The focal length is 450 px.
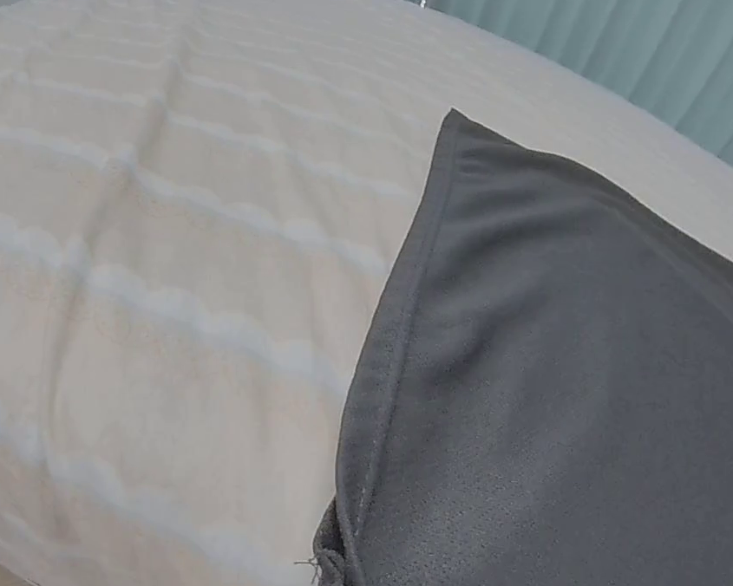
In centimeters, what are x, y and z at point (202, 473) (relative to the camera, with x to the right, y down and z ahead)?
(-5.4, 5.8, 13.3)

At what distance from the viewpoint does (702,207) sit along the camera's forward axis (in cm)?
57.5

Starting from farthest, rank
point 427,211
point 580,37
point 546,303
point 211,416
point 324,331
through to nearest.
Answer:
point 580,37, point 427,211, point 546,303, point 324,331, point 211,416

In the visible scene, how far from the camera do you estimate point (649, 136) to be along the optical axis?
2.696 feet

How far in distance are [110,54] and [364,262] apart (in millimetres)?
339

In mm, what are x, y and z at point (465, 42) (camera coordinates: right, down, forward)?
(195, -490, 851)

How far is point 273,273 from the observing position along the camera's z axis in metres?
0.201

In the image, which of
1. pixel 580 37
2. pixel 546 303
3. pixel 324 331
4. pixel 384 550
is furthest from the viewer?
pixel 580 37

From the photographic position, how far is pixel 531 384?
183 millimetres

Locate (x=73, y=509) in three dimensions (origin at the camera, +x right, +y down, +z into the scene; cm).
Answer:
(-10.7, 7.5, 13.0)

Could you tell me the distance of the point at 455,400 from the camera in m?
0.169

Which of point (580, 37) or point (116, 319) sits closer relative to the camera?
point (116, 319)

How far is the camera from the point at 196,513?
0.421 ft

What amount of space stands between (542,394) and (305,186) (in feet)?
0.559

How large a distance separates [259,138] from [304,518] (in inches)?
9.65

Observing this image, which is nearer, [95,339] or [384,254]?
[95,339]

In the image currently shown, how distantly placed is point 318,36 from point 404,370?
0.531 m

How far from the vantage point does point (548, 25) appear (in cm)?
140.9

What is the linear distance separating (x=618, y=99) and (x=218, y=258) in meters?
1.228

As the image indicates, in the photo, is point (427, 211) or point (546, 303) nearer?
point (546, 303)

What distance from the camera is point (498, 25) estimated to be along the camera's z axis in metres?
1.452

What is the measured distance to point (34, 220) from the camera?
0.600ft
